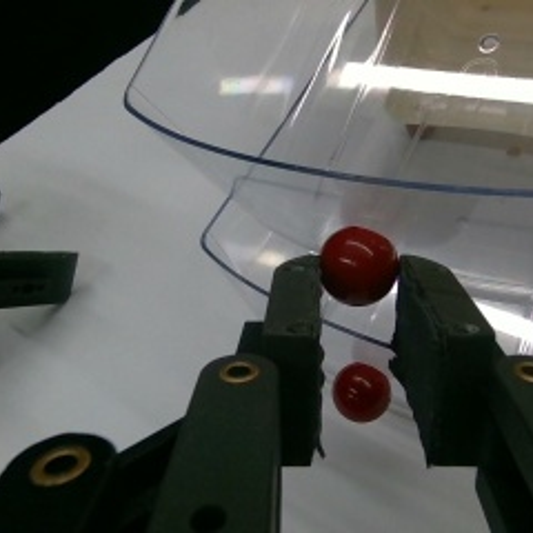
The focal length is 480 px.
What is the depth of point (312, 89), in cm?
31.7
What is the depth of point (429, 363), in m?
0.079
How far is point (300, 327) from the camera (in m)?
0.077
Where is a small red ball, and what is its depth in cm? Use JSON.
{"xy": [356, 254], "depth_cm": 10.1}
